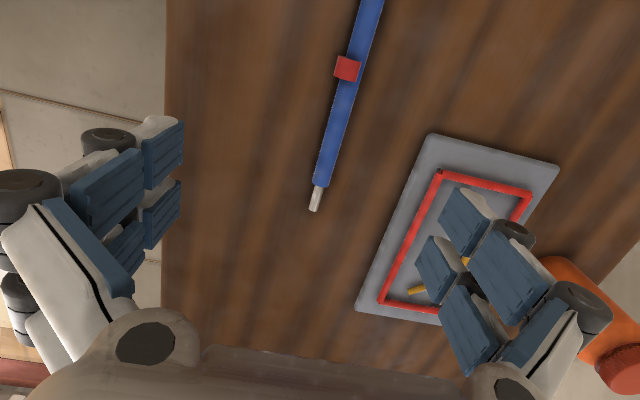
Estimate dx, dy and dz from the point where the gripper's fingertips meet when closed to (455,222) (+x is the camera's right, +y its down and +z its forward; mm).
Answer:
(62, 9, -11)

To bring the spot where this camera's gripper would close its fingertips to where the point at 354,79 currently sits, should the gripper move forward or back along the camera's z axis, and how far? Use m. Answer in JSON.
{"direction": "forward", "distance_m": 0.087}

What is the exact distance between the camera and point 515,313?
98 millimetres

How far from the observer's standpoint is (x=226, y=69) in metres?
0.250

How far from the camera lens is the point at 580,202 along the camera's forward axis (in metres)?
0.312

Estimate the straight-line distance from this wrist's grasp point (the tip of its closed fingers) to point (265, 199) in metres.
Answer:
0.166

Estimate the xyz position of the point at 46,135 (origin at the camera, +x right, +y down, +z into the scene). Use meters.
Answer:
(-0.934, -0.220, 1.082)

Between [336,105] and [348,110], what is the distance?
0.010m

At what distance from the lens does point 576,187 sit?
0.997 ft

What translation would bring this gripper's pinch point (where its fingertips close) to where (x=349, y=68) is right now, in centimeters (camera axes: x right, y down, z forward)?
(2.4, -9.6, 8.1)

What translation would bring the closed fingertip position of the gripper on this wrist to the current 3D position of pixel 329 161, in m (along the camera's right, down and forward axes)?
(0.011, -0.033, 0.123)

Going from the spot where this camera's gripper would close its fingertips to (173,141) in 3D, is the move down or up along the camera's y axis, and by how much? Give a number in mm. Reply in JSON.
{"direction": "up", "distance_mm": 23}

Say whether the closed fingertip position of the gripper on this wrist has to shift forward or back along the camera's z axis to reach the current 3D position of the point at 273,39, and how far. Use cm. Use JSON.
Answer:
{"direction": "forward", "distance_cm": 9.1}

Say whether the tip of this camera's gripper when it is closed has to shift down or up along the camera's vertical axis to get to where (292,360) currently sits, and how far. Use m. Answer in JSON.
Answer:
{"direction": "down", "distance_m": 0.027}

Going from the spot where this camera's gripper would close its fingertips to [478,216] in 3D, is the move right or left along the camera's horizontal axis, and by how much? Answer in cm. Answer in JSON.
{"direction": "right", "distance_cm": 6.5}

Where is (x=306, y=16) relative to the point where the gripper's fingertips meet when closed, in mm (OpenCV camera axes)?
(-7, -135, 84)

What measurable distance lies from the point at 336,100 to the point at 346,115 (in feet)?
0.046

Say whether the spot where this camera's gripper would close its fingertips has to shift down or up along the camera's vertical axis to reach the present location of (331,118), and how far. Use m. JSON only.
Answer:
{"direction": "up", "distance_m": 0.066}

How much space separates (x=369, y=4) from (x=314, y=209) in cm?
16.9

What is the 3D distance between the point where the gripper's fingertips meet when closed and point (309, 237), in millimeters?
184
